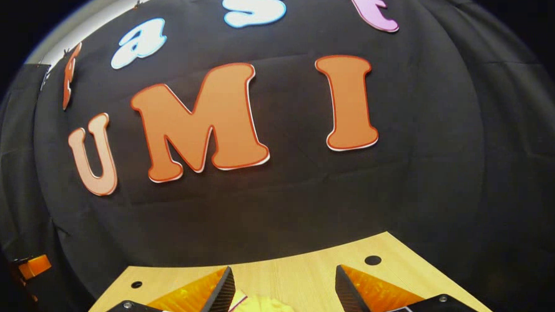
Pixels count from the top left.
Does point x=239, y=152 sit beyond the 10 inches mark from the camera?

Yes.

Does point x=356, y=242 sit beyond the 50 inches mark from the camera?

No.

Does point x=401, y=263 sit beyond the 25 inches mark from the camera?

No.

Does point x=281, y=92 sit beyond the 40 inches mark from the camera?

No.

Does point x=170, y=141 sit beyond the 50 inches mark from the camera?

No.

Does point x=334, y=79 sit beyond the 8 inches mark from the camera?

Yes.

